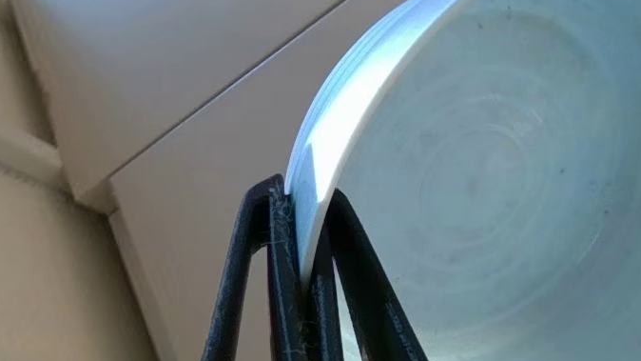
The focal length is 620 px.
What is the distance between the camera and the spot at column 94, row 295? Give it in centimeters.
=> 45 centimeters
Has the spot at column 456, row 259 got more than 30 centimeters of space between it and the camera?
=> No
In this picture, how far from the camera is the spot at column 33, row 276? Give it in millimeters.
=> 395 millimeters
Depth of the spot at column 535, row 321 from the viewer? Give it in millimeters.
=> 198 millimeters
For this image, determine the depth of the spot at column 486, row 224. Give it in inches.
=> 7 inches
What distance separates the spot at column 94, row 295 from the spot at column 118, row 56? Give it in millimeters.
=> 201 millimeters
